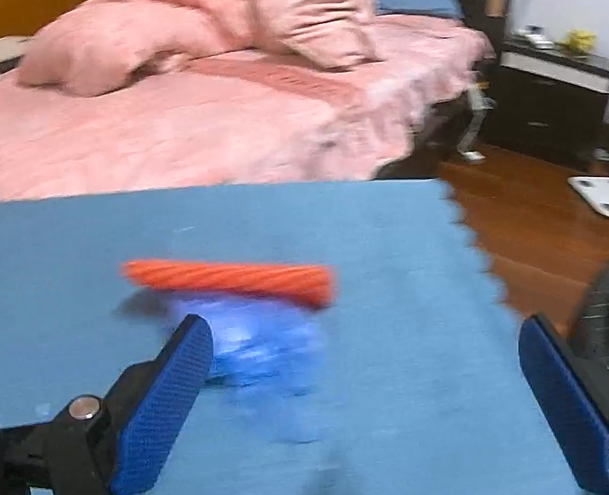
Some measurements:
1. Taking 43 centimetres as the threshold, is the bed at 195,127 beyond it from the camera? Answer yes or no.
yes
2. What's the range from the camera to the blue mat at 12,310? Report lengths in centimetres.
around 28.7 centimetres
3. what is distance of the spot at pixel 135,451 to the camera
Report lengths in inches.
around 2.7 inches
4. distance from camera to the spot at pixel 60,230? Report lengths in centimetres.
around 37.2 centimetres
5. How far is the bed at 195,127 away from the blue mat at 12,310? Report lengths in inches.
around 19.2 inches
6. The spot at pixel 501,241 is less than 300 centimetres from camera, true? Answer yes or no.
yes
